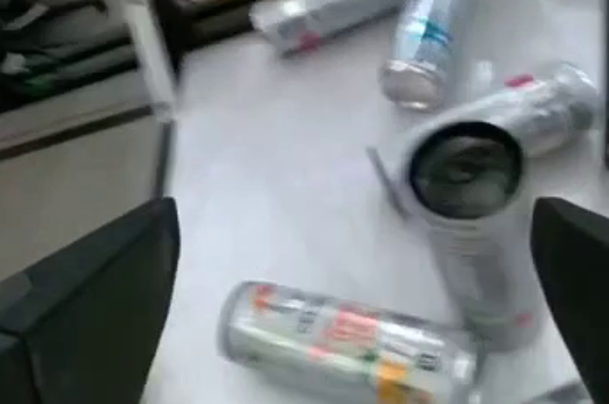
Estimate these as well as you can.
If you scanned the image starting at its left edge, which would you reach last, the fallen can at pixel (350, 339) or the upright can at pixel (476, 217)?
the upright can
If the camera photo were rotated 360 degrees, which side of the fallen can at pixel (350, 339) would the upright can at pixel (476, 217) appear on: right or left?
right
